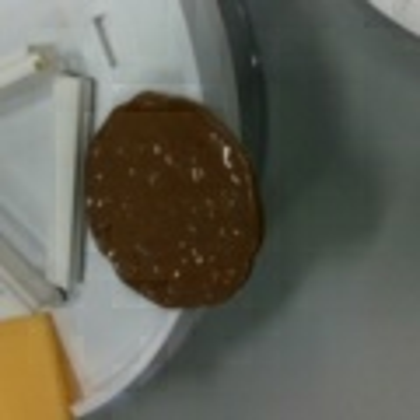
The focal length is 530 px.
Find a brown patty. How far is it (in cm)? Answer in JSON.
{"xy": [173, 197], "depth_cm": 17.3}
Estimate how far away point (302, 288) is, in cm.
27.0
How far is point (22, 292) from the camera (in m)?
0.20
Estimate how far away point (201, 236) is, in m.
0.17
